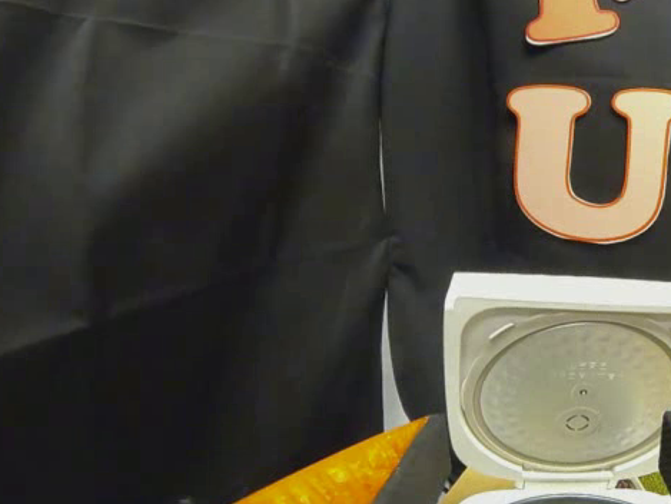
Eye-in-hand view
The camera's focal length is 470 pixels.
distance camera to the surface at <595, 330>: 29.1 cm
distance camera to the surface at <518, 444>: 38.0 cm
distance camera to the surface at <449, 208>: 84.0 cm
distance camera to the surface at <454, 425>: 38.0 cm
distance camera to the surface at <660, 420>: 30.7 cm
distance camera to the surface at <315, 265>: 81.1 cm
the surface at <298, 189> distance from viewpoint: 75.1 cm
